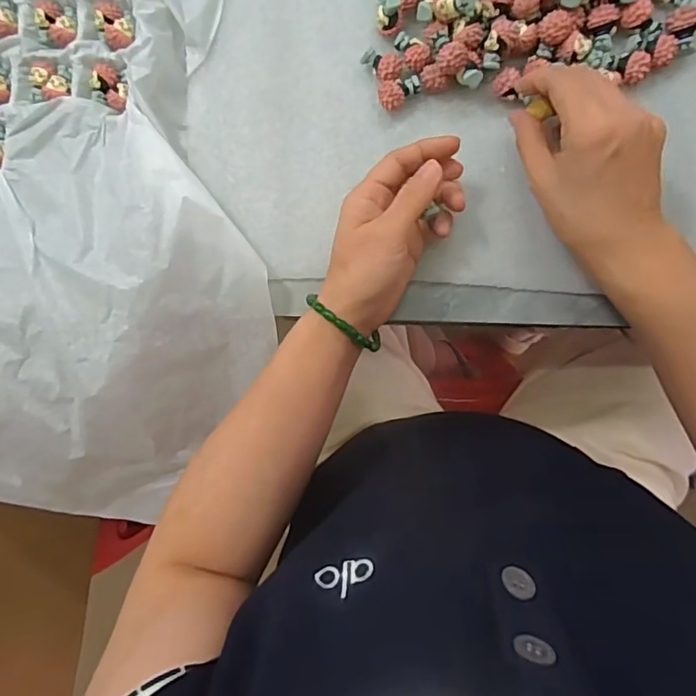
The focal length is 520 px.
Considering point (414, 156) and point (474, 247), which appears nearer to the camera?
point (414, 156)

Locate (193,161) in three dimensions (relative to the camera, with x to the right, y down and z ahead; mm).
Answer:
(-115, -139, 359)

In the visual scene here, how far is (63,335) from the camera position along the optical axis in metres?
0.348

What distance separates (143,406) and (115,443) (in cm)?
3.7

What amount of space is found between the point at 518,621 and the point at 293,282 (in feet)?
0.771

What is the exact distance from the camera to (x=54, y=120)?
1.124 feet

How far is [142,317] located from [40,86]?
0.190 m

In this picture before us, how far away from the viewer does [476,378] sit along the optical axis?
2.736ft

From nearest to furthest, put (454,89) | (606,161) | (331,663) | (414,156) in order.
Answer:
(331,663) < (606,161) < (414,156) < (454,89)

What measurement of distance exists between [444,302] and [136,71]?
0.266m

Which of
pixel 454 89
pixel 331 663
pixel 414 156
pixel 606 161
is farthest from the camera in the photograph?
pixel 454 89

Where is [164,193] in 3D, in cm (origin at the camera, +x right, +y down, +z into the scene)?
(-12.2, -10.3, 32.4)

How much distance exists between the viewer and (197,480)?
33.9 cm

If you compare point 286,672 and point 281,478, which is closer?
point 286,672

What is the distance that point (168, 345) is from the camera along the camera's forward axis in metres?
0.356

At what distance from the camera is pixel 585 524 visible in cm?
29.9

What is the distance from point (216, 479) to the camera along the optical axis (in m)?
0.333

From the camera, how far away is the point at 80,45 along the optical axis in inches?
13.42

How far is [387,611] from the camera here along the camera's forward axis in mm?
234

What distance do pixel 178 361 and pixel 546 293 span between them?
260mm

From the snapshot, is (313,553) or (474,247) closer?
(313,553)

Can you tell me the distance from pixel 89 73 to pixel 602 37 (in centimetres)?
36.0

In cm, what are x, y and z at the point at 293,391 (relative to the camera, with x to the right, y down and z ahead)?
(-3.4, 2.4, 31.8)
